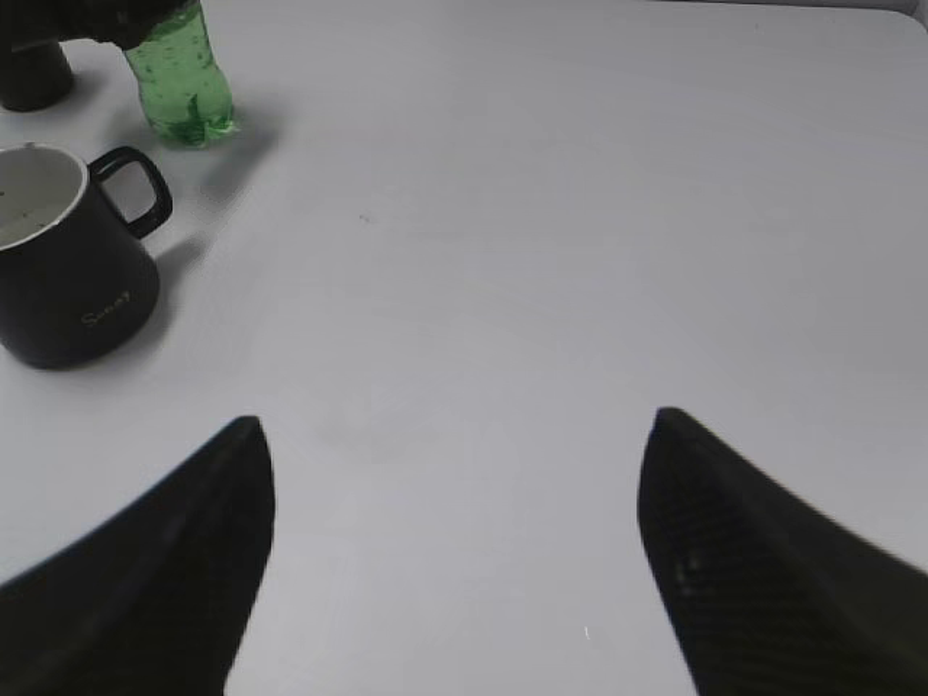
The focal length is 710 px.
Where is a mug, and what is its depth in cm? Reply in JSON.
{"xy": [79, 274], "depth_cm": 35.1}
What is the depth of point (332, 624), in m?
0.31
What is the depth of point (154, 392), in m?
0.39
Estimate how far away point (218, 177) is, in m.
0.50
